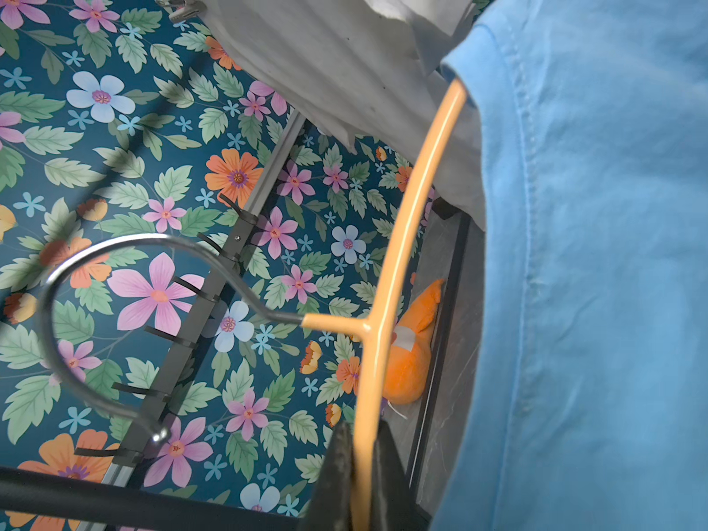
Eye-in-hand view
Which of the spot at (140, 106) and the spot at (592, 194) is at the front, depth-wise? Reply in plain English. The spot at (592, 194) is closer.
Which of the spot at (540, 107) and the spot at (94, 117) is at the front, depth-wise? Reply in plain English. The spot at (540, 107) is closer.
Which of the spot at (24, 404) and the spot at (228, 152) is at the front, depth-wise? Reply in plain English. The spot at (24, 404) is closer.
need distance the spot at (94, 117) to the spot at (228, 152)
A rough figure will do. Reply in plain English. I'd say 20 centimeters.
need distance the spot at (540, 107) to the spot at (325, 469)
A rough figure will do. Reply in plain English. About 11 centimeters.
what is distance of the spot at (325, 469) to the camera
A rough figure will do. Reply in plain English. It's about 7 centimeters away.
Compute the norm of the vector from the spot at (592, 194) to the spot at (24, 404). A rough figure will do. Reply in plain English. Approximately 63 centimeters.
